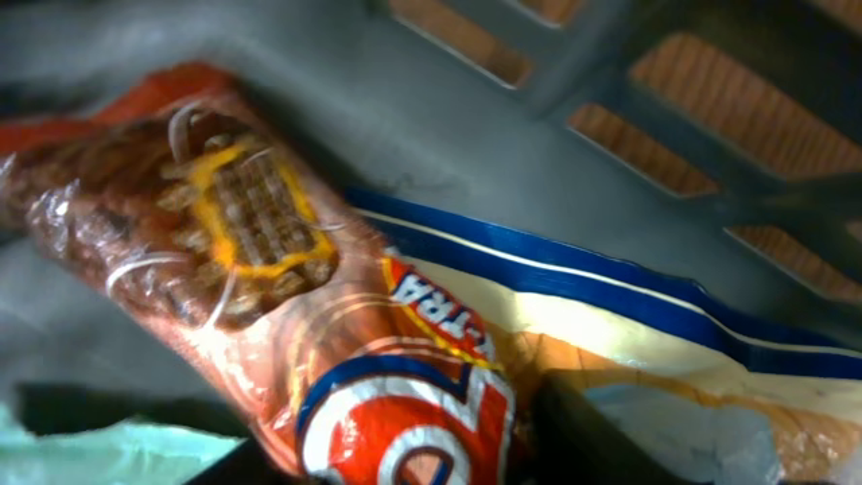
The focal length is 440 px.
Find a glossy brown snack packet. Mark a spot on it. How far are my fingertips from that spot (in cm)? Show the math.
Where the fingertips would meet: pixel (430, 397), depth ≈ 9.5 cm
Glossy brown snack packet: pixel (159, 193), depth ≈ 6.7 cm
Ahead = object depth - fingertip depth = 6.7 - 9.5 = -2.8 cm
Right of the fingertips ≈ -4.2 cm
Down from the fingertips ≈ -4.1 cm
Distance = √(ahead² + right² + down²) = √((-2.8)² + (-4.2)² + (-4.1)²) = 6.5 cm
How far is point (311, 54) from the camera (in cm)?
8.9
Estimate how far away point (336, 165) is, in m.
0.09
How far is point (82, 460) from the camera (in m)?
0.09
